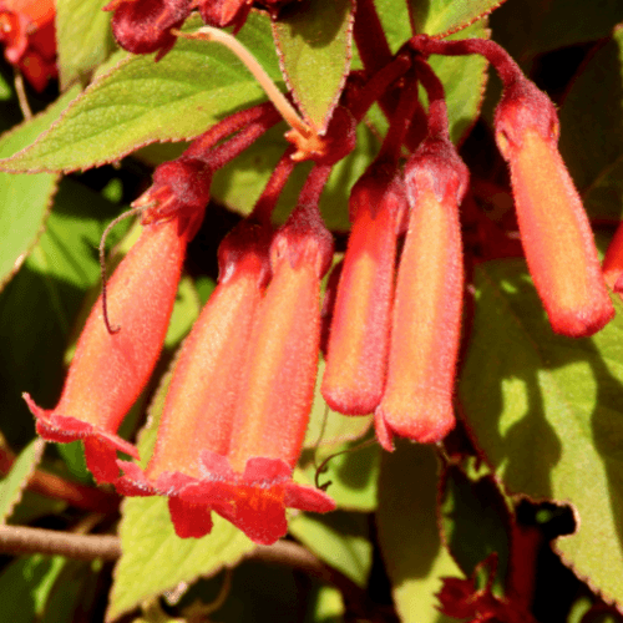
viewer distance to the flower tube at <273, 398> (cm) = 11
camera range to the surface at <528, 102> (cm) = 11
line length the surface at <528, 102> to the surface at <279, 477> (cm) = 4
